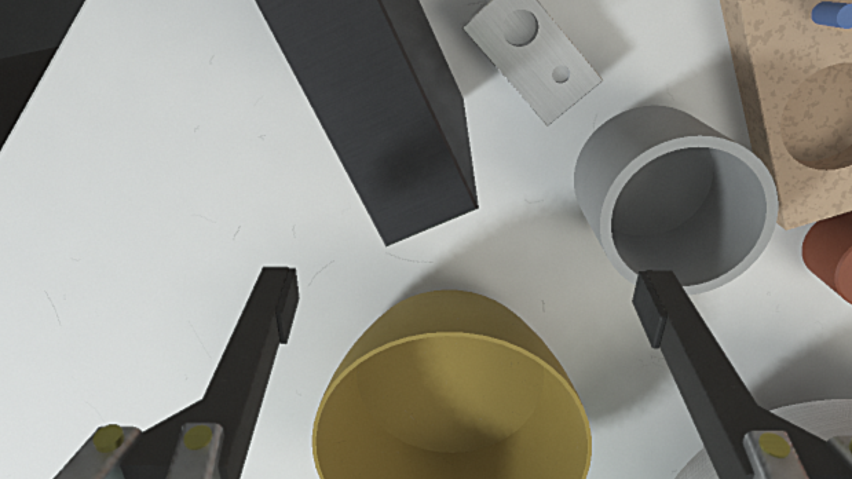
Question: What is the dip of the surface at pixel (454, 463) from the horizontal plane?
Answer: About 72°

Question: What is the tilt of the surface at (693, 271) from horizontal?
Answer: About 90°

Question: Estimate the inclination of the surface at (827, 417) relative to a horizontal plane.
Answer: About 74°

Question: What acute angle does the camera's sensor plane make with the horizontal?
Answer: About 25°

